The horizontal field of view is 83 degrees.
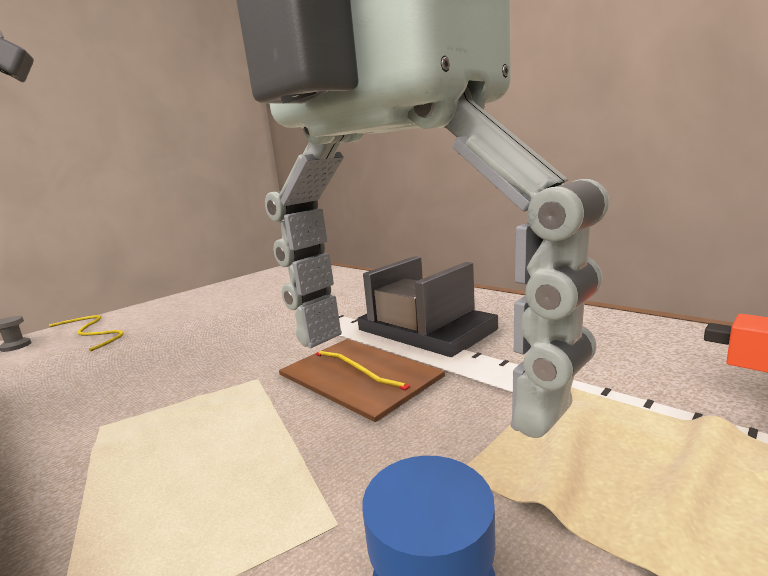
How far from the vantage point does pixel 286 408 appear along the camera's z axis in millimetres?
485

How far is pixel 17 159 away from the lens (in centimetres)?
200.8

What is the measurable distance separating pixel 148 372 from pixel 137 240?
2.121m

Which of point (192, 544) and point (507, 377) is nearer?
point (192, 544)

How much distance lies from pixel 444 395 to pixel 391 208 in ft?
6.277

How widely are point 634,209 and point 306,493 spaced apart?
1.554 meters

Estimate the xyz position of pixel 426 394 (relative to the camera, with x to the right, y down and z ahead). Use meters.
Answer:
(0.048, 0.120, 0.487)

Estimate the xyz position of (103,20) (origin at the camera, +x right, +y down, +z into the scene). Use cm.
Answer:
(-141.2, -134.7, 216.9)

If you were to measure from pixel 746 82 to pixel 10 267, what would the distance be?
2.959m

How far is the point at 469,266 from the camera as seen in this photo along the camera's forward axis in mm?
634

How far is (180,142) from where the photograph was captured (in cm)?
250.6

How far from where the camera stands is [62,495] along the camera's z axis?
14.98 inches

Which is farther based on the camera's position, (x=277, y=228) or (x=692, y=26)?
(x=277, y=228)

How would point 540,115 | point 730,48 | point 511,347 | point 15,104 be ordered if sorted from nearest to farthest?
1. point 511,347
2. point 730,48
3. point 540,115
4. point 15,104

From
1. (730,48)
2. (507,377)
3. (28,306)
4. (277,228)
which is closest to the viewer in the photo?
(507,377)

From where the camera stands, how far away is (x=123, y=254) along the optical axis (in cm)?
237.4

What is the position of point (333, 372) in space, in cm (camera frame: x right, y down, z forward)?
(-6.3, 10.6, 54.0)

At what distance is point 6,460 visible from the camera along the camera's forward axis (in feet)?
1.439

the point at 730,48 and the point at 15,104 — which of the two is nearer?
the point at 730,48

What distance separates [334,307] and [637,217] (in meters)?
1.586

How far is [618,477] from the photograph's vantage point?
34.0 centimetres

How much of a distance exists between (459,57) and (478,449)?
34.4 centimetres

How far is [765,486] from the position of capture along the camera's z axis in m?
0.317
